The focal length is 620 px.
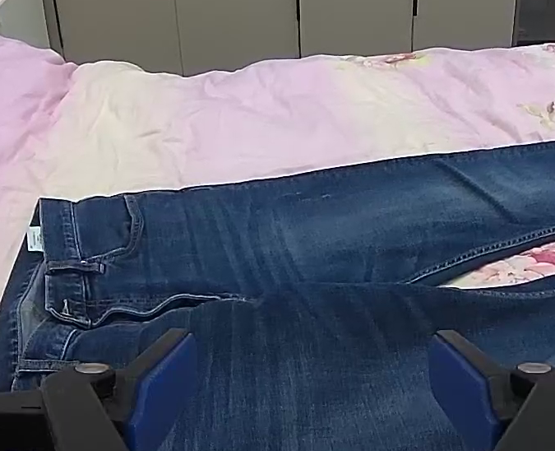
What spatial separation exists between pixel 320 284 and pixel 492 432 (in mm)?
498

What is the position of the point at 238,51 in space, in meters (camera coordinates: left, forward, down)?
(0.144, 2.117, -0.616)

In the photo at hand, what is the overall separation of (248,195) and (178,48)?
1.54 m

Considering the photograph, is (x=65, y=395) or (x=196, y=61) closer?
(x=65, y=395)

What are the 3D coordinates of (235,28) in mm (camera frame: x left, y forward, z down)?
(151, 2064, -686)

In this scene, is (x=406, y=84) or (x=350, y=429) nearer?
(x=350, y=429)

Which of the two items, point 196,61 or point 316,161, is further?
point 196,61

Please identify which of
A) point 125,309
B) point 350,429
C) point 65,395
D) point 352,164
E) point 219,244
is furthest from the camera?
point 352,164

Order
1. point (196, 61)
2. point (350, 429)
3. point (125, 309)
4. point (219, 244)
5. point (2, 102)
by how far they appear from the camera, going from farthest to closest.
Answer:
point (196, 61), point (2, 102), point (219, 244), point (125, 309), point (350, 429)

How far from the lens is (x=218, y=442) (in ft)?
1.42

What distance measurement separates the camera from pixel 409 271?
59.1 centimetres

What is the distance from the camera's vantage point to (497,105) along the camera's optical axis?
2.825 ft

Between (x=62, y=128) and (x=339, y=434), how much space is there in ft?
2.11

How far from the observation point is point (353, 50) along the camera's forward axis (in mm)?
2141

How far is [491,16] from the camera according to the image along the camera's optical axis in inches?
82.17

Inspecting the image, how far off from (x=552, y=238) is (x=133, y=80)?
697mm

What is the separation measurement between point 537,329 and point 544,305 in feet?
0.10

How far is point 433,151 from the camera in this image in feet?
2.53

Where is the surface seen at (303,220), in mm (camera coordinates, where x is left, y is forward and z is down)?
(-29, 668, -5)

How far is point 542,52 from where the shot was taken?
101.4 centimetres

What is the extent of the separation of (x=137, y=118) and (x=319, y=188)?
323mm

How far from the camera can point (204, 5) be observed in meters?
2.01

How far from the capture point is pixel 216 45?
2.10 m
